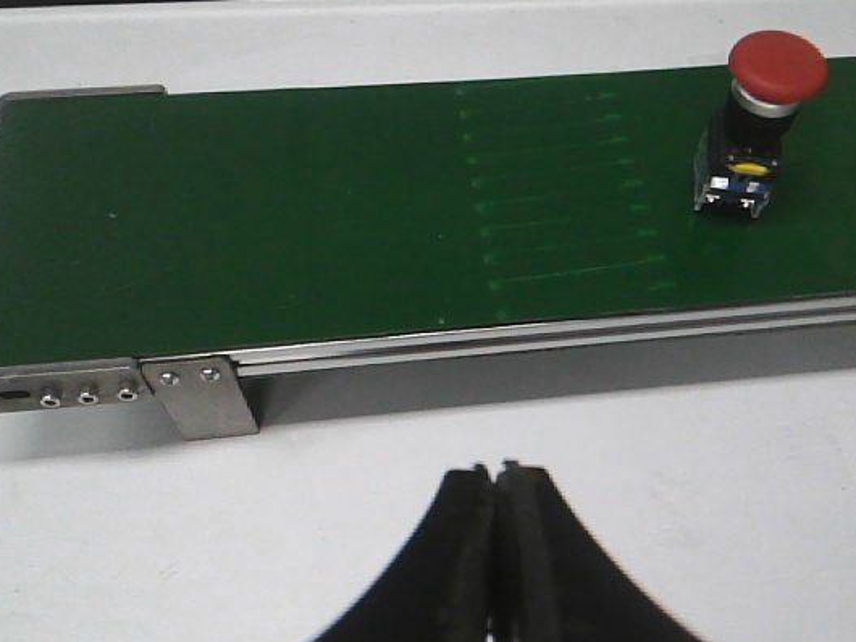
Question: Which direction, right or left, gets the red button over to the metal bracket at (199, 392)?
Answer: Left.

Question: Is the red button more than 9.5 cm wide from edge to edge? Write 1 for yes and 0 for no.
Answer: 0

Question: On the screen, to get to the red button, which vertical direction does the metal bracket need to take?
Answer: Up.

